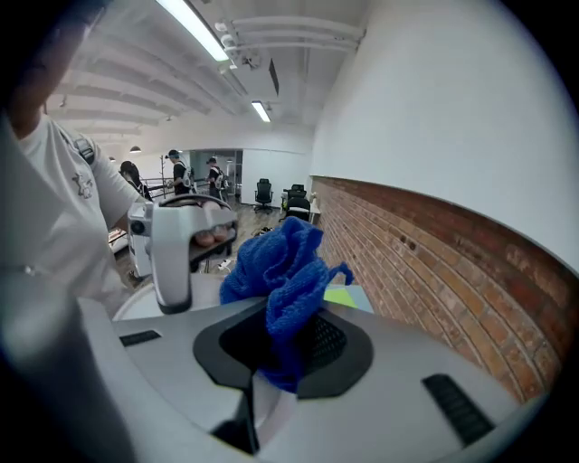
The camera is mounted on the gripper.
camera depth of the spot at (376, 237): 31 in
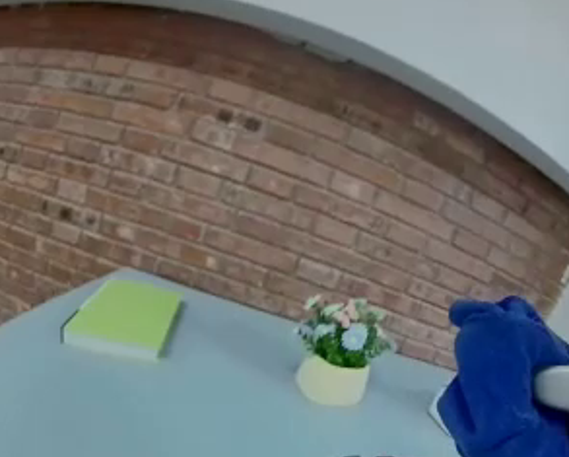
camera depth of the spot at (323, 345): 17 in
